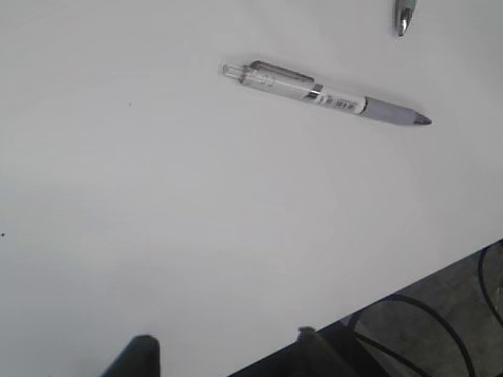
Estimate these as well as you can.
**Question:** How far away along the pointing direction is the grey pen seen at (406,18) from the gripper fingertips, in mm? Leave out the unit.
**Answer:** 277

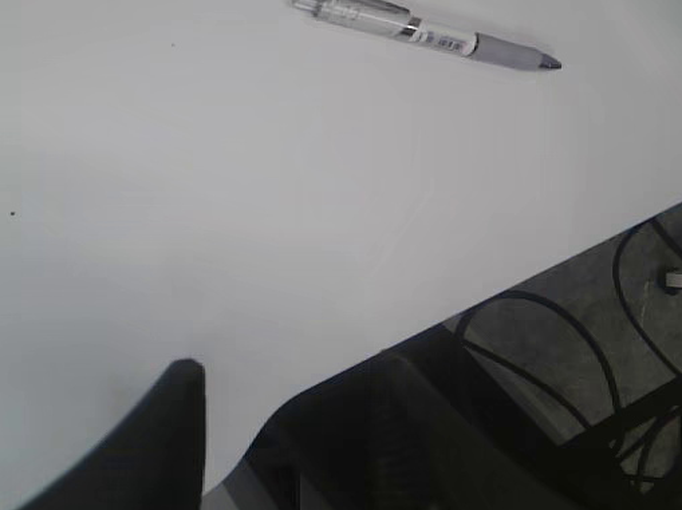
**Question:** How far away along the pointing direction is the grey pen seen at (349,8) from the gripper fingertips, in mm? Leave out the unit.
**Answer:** 218

